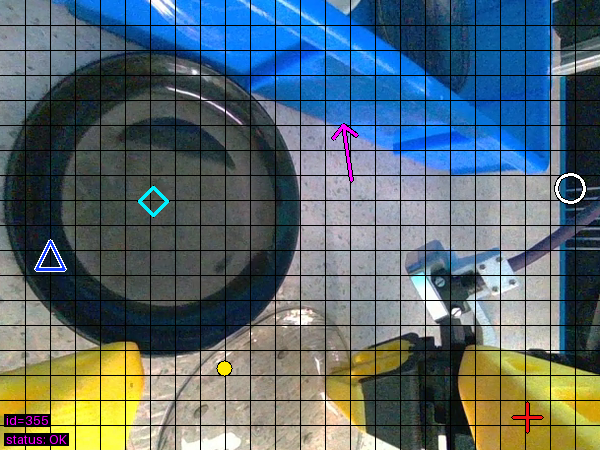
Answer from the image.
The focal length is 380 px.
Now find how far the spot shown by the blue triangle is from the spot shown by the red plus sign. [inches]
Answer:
6.7 in
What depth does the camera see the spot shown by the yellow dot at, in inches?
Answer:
8.8 in
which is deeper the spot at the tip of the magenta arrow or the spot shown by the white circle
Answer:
the spot shown by the white circle
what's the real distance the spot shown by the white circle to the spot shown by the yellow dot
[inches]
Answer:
30.1 in
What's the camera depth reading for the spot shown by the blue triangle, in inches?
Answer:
6.1 in
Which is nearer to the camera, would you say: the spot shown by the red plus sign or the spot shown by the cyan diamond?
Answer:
the spot shown by the red plus sign
